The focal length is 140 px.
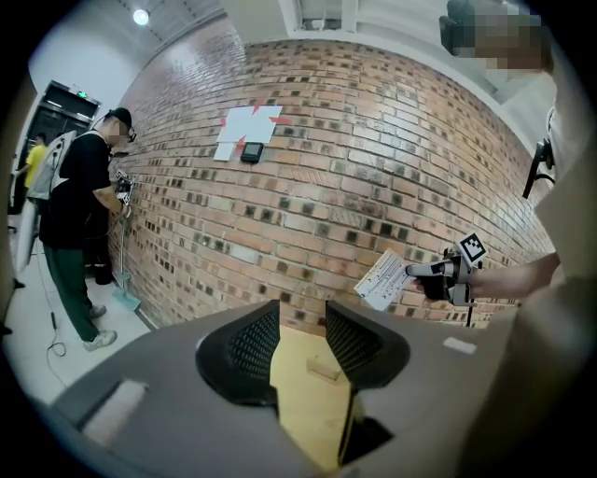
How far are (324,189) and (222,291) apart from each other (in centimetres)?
63.2

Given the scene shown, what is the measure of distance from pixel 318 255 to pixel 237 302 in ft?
1.41

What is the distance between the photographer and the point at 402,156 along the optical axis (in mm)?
448

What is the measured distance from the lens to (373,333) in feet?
0.17

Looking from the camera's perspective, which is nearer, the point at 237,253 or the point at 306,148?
the point at 306,148

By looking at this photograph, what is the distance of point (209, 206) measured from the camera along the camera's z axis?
578 mm

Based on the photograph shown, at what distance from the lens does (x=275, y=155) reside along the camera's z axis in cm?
52.3

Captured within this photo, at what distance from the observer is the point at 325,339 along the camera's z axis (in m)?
0.52

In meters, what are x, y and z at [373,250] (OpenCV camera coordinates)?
(0.275, 0.053, 0.485)

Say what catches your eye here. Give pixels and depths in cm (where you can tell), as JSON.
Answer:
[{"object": "person", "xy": [79, 225]}, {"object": "small pale block", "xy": [324, 371]}, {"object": "small black box", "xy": [250, 152], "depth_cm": 52.4}]

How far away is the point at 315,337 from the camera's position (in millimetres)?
517

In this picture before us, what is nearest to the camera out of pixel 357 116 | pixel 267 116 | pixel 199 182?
pixel 357 116

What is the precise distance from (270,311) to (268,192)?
511 mm

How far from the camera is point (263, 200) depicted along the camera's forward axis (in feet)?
1.76

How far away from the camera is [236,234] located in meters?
0.56

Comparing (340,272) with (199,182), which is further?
(199,182)

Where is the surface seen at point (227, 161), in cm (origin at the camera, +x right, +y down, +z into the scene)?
(-33.0, -34.5, 55.6)

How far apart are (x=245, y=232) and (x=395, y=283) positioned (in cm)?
53.6
